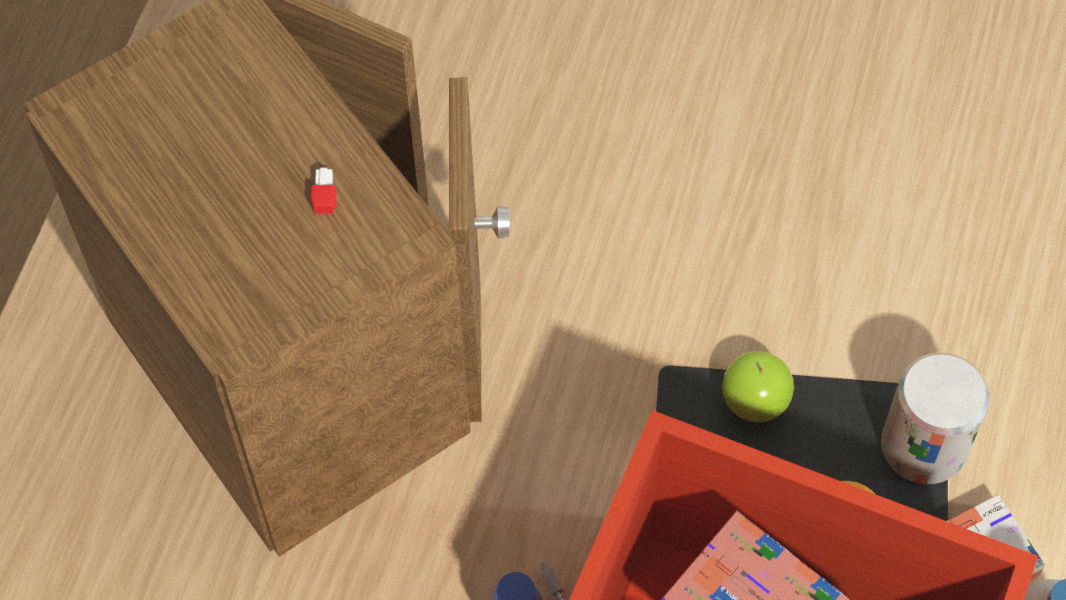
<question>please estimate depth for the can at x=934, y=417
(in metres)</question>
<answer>1.70 m.</answer>
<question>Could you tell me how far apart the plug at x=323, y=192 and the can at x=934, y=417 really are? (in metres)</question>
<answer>0.53 m.</answer>
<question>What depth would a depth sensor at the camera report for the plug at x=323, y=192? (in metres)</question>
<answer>1.52 m.</answer>
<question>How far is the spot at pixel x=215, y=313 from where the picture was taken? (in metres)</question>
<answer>1.49 m.</answer>
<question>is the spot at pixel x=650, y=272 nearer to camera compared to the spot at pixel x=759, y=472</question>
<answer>No.</answer>
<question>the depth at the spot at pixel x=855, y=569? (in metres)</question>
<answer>1.65 m.</answer>
